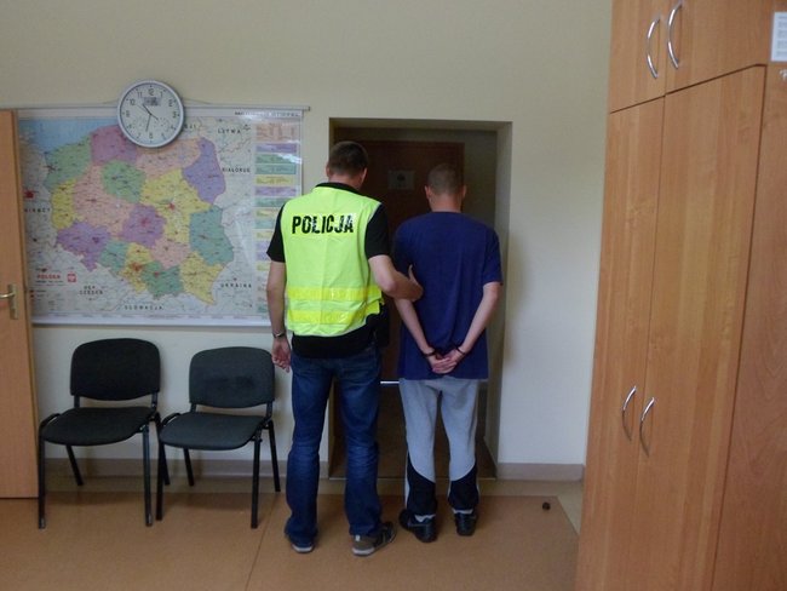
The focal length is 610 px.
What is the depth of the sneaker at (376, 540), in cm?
288.4
